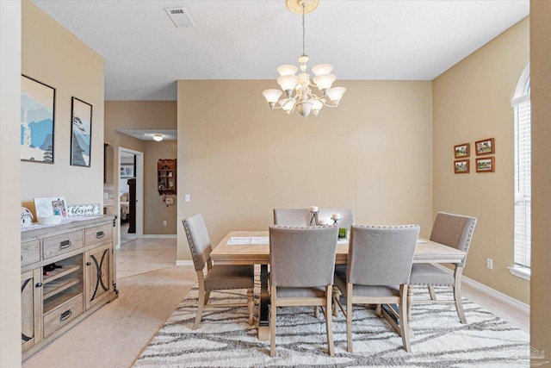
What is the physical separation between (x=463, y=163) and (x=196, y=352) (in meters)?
3.72

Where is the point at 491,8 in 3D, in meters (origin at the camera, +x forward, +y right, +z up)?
(2.41, 2.01, 1.64)

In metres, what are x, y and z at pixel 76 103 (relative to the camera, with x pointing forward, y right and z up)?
(2.89, -2.23, 0.89)

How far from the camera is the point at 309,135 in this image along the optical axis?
405 cm

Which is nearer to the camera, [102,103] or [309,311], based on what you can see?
[309,311]

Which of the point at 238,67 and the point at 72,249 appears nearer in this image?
the point at 72,249

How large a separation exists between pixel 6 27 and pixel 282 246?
160 centimetres

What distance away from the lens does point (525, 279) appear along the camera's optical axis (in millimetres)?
2549

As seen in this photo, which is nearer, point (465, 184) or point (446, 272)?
point (446, 272)

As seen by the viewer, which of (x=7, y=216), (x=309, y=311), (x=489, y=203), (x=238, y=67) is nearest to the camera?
(x=7, y=216)

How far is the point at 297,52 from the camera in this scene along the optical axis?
3.23 metres

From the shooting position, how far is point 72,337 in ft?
7.06

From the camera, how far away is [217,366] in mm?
1776

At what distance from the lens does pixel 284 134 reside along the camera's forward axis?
4.05m

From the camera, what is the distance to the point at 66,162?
276 centimetres

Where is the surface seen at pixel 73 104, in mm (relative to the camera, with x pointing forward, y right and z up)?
(2850, -2226, 873)

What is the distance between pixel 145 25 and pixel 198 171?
2.00 metres

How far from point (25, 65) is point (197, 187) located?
229 centimetres

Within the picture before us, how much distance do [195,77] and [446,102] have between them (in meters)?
3.74

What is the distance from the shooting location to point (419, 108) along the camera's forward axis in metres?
4.06

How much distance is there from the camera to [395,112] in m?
4.06

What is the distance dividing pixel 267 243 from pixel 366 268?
876 millimetres

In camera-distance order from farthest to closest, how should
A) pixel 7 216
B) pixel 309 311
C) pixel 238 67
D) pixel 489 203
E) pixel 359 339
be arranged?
pixel 238 67 → pixel 489 203 → pixel 309 311 → pixel 359 339 → pixel 7 216
